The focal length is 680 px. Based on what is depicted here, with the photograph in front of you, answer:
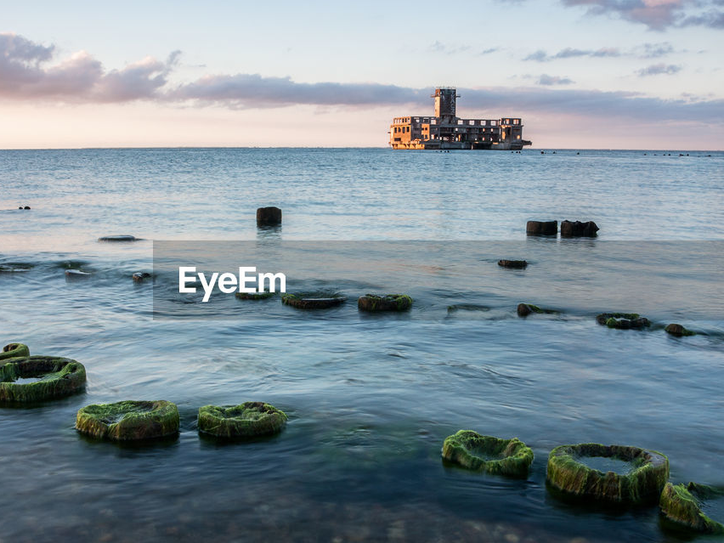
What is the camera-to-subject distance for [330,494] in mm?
7669

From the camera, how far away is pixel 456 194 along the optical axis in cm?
6254

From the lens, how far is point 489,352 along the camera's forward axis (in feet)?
46.1

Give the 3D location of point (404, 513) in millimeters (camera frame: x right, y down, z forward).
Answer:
(453, 2600, 7293)

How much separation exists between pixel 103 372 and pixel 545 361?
837 centimetres

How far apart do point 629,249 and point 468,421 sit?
22638mm

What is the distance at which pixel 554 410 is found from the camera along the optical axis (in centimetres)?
1067

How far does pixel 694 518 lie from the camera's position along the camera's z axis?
730 cm

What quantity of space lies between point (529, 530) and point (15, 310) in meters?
14.4

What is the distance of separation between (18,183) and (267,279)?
6258 centimetres

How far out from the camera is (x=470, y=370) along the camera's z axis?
1275 centimetres

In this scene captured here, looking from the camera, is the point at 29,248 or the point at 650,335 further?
the point at 29,248

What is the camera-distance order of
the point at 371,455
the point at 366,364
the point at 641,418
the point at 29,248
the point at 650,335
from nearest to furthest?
the point at 371,455
the point at 641,418
the point at 366,364
the point at 650,335
the point at 29,248

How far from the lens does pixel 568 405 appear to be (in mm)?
10941

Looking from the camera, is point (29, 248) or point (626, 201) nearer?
point (29, 248)

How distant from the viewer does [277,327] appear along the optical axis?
15853mm

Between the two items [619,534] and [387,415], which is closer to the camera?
[619,534]

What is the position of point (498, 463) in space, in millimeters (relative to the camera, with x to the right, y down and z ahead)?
(1649, 2340, 8361)

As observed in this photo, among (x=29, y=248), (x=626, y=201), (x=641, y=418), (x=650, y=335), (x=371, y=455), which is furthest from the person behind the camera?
(x=626, y=201)

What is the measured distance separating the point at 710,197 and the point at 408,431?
61.3m

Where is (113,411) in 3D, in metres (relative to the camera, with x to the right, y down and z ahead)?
(-3.55, 2.00, 9.45)

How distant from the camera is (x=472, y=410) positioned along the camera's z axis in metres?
10.6

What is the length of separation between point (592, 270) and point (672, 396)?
13.7 meters
